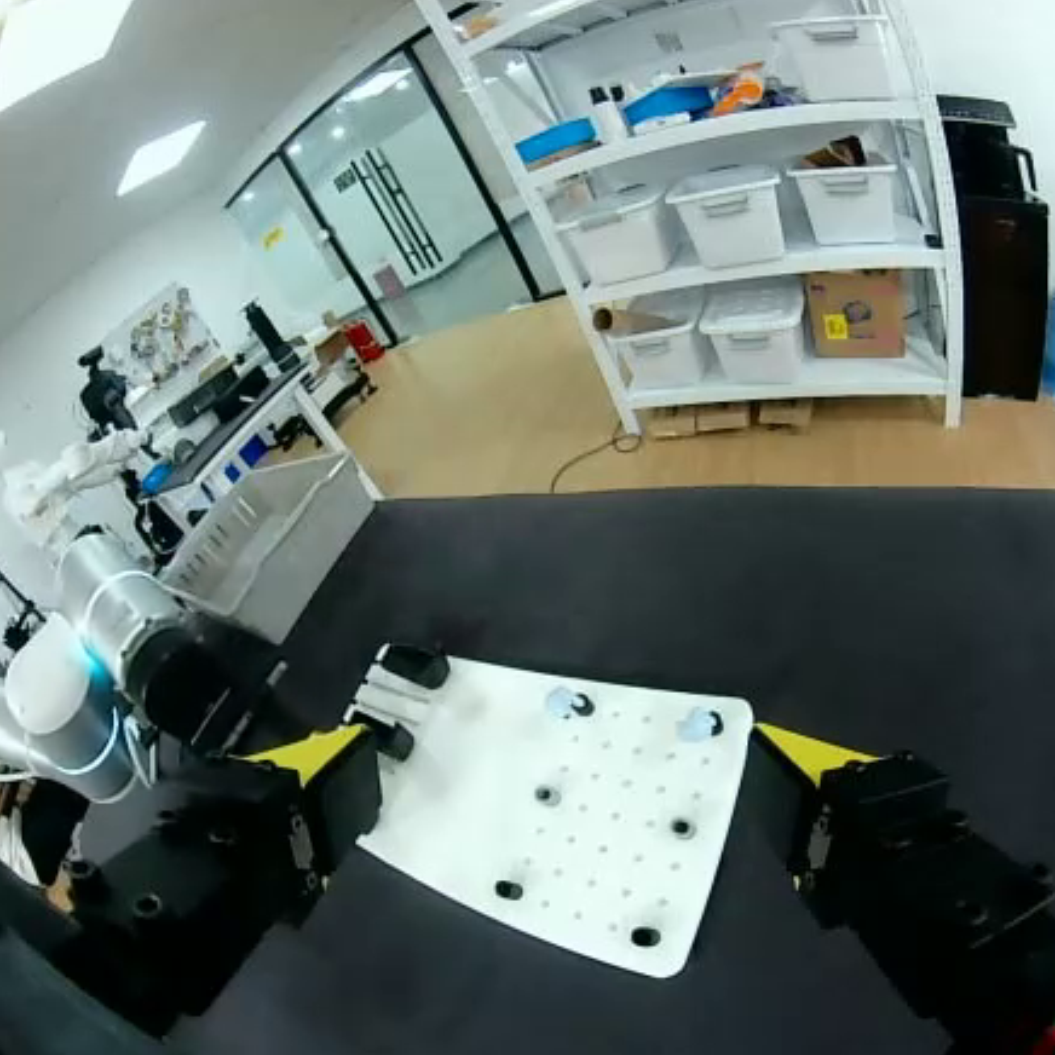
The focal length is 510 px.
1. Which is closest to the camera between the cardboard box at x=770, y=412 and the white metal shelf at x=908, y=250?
The white metal shelf is nearer the lens.
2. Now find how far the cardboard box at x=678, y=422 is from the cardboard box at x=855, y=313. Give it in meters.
My estimate is 0.717 meters.
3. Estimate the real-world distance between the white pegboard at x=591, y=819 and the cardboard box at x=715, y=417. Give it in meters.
About 1.577 meters.
